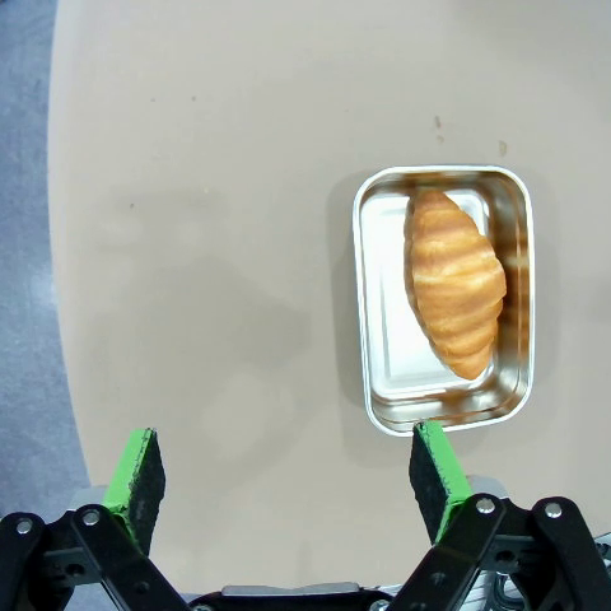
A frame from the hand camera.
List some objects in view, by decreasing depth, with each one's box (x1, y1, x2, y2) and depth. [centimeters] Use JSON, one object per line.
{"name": "silver metal tray", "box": [353, 165, 535, 435], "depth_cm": 36.9}
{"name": "brown croissant", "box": [405, 190, 505, 379], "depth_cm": 30.4}

